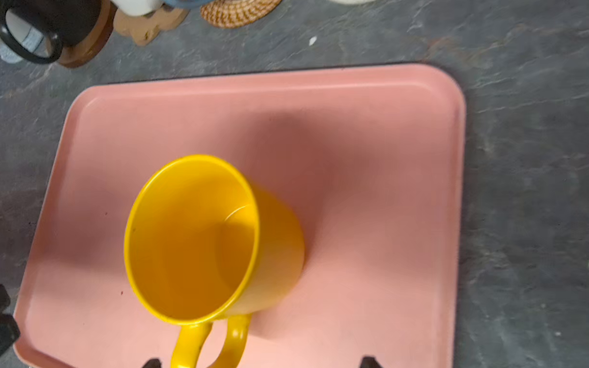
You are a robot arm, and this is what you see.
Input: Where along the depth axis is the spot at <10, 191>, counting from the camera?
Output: about 35.8 cm
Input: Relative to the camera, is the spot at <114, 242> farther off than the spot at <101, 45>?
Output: no
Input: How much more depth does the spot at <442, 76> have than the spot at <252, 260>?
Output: about 8.7 cm
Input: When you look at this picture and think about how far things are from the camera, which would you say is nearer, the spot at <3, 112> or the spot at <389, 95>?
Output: the spot at <389, 95>
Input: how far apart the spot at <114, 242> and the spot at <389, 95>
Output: about 26.8 cm
